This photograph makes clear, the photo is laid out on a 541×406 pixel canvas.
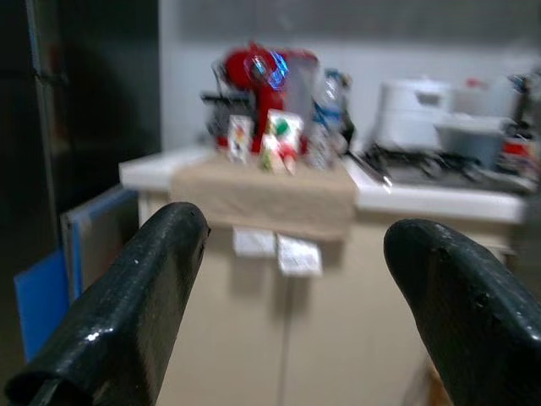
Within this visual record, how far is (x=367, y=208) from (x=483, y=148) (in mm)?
444

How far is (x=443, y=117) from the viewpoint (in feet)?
2.650

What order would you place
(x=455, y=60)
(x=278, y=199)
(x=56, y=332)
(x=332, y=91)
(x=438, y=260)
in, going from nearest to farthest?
(x=56, y=332) < (x=438, y=260) < (x=278, y=199) < (x=332, y=91) < (x=455, y=60)

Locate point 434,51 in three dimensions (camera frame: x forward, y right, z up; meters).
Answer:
(0.905, 0.438, 0.393)

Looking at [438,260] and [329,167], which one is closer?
[438,260]

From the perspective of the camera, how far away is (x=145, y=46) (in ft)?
2.859

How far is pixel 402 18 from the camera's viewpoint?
2.905 ft

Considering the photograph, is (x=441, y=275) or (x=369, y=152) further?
(x=369, y=152)

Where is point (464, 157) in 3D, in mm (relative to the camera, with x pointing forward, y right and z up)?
(802, 458, 97)

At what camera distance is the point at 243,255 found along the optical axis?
63.0 cm

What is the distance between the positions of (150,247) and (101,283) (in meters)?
0.012

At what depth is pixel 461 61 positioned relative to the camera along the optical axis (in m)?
0.907

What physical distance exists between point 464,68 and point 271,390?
936 mm

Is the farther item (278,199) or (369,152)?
(369,152)

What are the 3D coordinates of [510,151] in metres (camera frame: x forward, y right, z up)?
(0.764, 0.540, 0.106)

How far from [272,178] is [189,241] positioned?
0.503 metres

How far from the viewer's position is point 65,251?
57.5 cm

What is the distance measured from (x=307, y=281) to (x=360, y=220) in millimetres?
151

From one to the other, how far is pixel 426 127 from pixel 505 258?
0.368 meters

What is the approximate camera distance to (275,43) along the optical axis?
935 millimetres

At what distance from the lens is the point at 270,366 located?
0.698 meters

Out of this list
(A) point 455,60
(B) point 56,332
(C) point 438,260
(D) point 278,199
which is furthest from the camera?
(A) point 455,60

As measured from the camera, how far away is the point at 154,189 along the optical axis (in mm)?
593
